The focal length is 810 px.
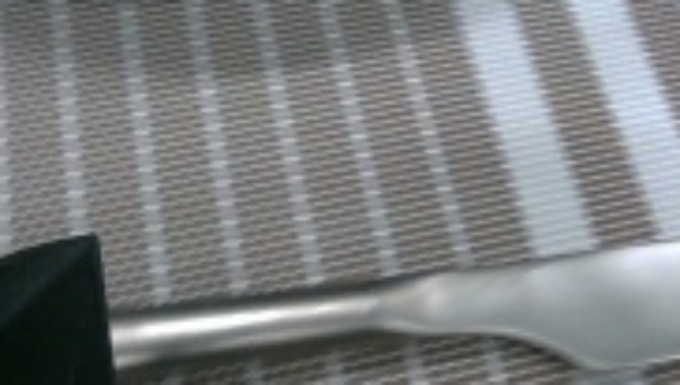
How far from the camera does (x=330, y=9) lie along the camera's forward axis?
0.544 ft

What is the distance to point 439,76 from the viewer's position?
6.20 inches

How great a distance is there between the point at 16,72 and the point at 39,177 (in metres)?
0.024

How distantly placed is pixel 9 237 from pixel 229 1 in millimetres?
62

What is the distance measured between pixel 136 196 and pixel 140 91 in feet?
0.073

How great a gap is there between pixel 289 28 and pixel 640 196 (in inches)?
2.96

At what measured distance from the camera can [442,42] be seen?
161 millimetres

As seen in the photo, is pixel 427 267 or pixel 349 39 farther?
pixel 349 39

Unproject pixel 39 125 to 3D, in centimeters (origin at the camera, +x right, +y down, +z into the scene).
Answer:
(-5.5, -1.2, 15.7)

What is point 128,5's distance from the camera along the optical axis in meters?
0.169

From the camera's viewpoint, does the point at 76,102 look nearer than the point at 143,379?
No

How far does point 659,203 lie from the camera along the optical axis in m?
0.142

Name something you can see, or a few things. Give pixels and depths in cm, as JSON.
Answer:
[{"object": "striped placemat", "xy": [248, 136], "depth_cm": 15.4}, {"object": "table knife", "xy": [566, 304], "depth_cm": 13.0}]

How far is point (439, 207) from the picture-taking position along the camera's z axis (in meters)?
0.145

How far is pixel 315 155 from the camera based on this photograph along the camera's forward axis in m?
0.151

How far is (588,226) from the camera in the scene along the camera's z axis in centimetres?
14.1

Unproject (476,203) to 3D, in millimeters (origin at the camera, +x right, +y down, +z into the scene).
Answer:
(25, 2, 145)
